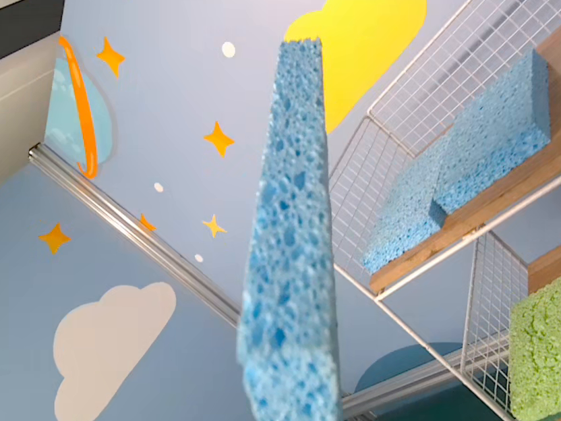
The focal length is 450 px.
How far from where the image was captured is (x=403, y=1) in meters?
0.511

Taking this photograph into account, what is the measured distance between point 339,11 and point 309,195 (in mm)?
502

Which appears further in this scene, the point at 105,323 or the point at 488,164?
the point at 105,323

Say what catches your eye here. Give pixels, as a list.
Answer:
- sponge (290, 266)

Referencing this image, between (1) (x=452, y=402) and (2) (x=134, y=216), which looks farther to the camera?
(2) (x=134, y=216)

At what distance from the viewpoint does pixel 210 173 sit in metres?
0.817

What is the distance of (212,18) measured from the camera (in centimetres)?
62.6

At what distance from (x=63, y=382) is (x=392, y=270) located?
0.731 meters

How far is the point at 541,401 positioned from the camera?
333 millimetres

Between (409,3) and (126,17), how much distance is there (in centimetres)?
42.1

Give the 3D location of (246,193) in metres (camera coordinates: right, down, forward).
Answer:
(-0.058, -0.030, 0.813)

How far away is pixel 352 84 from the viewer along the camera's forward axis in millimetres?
598

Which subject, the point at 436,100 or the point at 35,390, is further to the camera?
the point at 35,390

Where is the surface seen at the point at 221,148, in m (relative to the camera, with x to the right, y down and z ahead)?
(-0.098, -0.100, 0.770)

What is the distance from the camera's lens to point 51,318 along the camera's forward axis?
2.842 feet

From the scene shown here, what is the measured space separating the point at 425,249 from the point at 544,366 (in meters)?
0.150

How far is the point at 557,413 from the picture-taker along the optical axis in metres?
0.333

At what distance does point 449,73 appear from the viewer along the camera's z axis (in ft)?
1.783
